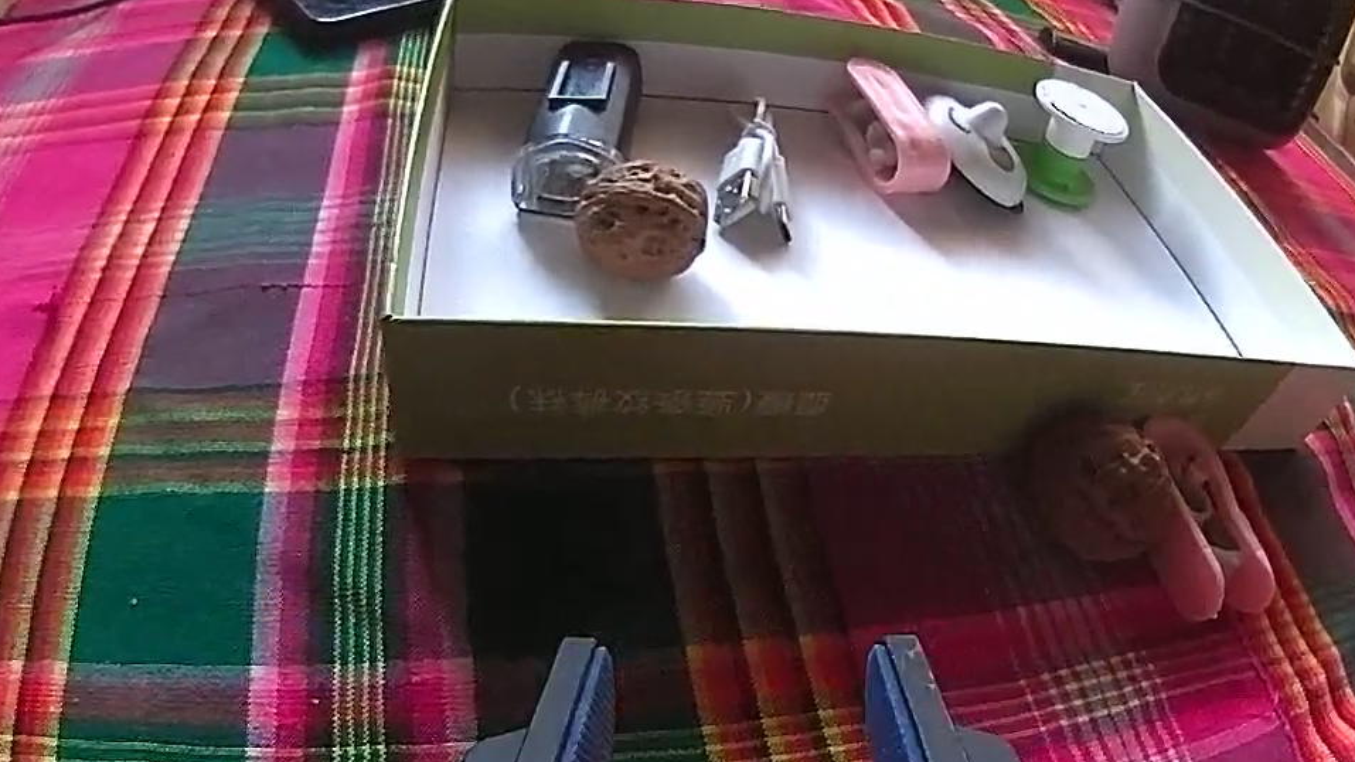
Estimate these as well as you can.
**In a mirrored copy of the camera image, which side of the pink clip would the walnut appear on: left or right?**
right

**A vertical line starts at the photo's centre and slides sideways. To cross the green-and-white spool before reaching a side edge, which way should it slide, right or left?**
right

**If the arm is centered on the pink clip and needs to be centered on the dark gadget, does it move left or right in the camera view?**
left

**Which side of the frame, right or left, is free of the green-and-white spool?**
left

